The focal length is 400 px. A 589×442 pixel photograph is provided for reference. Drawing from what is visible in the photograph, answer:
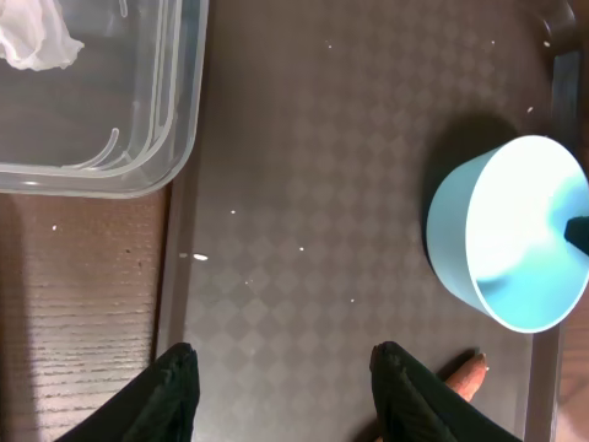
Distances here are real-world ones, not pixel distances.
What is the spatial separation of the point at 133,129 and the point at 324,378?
0.581 feet

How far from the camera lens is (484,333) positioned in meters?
0.297

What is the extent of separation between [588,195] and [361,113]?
0.167 m

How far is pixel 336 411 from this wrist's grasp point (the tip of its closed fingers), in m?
0.173

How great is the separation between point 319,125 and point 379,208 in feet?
0.213

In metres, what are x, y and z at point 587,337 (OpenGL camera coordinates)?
(0.253, -0.100, -0.350)

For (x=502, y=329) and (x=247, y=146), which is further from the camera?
(x=502, y=329)

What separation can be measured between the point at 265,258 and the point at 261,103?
86 millimetres

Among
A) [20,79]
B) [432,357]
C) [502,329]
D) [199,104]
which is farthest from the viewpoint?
[502,329]

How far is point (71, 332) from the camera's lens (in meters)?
0.185

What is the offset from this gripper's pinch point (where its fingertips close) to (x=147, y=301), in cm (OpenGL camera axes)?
(-7.0, -0.7, -10.4)

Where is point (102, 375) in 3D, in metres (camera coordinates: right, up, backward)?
(-0.094, -0.075, -0.191)

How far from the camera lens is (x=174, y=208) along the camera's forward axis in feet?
0.663

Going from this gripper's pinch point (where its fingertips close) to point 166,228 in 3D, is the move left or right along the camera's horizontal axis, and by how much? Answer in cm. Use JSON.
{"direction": "left", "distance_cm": 6.2}

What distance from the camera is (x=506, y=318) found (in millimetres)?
261

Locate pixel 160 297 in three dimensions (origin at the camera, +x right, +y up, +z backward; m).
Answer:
(-0.069, -0.039, -0.202)

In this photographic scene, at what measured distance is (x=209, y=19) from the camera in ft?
0.684

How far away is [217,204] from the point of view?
0.212m

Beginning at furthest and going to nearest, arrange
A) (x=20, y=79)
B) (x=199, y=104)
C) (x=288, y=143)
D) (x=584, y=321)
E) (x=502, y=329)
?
(x=584, y=321) → (x=502, y=329) → (x=288, y=143) → (x=199, y=104) → (x=20, y=79)

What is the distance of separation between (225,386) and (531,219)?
9.64 inches

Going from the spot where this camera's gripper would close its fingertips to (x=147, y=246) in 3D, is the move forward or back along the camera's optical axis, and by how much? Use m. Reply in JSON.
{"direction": "forward", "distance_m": 0.104}

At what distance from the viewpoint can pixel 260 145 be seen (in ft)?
0.727

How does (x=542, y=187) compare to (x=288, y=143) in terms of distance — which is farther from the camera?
(x=542, y=187)

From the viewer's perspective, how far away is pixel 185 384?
84mm

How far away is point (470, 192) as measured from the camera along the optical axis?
0.793ft

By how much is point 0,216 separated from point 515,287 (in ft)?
1.035

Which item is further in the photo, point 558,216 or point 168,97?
point 558,216
